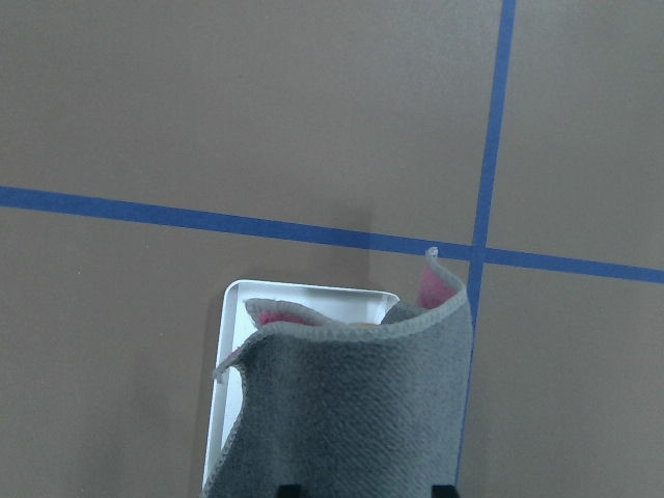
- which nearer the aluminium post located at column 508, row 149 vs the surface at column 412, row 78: Can't see any aluminium post
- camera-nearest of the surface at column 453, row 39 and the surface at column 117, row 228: The surface at column 117, row 228
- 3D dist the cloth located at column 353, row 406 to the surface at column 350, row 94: 7.6 inches
